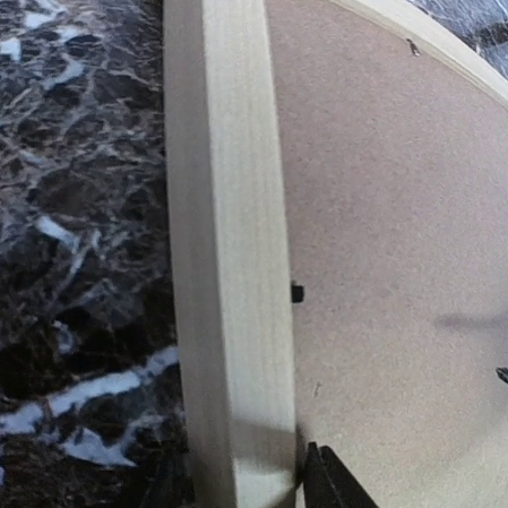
Distance from the claw tips to the brown backing board at pixel (430, 207) is estimated at 4.4 inches.
